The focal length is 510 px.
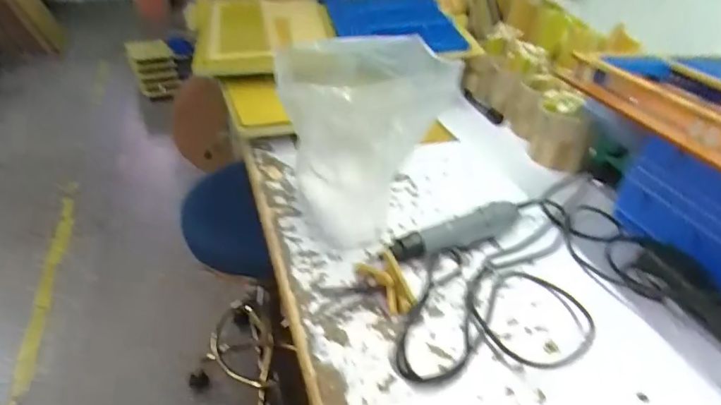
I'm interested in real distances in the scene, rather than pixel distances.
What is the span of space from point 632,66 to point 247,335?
1187 millimetres

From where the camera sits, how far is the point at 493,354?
49.7 cm

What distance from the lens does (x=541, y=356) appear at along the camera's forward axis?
507 mm

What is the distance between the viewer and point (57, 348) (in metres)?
1.351

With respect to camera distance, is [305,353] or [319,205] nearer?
[305,353]

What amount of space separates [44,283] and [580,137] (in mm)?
1496

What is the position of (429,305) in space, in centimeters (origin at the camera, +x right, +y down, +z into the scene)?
(7.4, 11.0, 54.4)

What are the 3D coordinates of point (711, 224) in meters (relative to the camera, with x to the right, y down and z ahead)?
(0.400, 0.025, 0.578)

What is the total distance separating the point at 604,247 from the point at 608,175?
0.791 ft

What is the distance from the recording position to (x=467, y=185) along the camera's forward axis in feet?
2.783

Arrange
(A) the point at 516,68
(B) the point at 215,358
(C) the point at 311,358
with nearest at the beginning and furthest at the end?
1. (C) the point at 311,358
2. (A) the point at 516,68
3. (B) the point at 215,358

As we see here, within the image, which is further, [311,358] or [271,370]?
[271,370]

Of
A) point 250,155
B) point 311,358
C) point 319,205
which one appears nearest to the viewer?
point 311,358

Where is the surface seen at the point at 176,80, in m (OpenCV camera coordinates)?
(-0.837, -0.555, 2.299)

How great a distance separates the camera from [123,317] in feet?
4.677

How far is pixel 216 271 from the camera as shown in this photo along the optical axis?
95.7cm

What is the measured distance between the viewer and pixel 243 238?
3.412 feet

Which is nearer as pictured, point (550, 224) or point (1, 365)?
point (550, 224)

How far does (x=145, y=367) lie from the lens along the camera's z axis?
4.255 ft

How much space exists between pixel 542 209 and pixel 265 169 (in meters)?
0.398

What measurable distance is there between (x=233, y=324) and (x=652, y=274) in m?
1.152

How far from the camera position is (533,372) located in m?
0.480

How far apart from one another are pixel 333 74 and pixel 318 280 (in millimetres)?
263
